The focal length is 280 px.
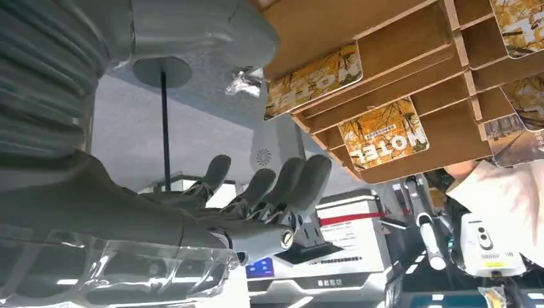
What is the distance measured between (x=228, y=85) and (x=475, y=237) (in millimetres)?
1754

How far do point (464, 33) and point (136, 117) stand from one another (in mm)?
1913

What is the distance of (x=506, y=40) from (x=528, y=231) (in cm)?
79.1

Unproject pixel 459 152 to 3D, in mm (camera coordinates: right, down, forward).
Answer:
(144, -3, 212)

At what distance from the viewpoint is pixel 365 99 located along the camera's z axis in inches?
7.28

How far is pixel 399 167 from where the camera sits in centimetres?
23.4

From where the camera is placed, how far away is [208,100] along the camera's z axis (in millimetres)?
1768

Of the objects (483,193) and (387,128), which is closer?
(387,128)

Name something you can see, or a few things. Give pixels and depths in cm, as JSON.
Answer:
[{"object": "rack", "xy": [410, 38], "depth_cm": 15.4}]

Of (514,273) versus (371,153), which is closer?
(371,153)

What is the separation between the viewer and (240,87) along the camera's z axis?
1585 mm

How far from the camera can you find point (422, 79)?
0.17m

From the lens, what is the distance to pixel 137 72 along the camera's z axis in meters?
1.38

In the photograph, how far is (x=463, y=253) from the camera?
5.585 feet

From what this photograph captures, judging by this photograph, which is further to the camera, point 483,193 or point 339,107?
point 483,193

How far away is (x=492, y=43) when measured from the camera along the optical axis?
0.487 ft

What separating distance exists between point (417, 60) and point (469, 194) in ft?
2.31

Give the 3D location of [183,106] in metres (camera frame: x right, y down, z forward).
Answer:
(-0.574, -0.317, 1.781)
